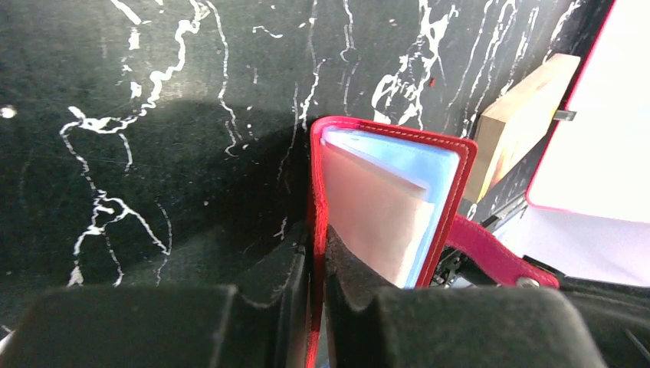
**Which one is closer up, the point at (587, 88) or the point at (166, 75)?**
the point at (166, 75)

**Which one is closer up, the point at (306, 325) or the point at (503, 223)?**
the point at (306, 325)

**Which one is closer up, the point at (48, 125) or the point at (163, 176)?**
the point at (48, 125)

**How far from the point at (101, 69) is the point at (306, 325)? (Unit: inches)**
4.0 inches

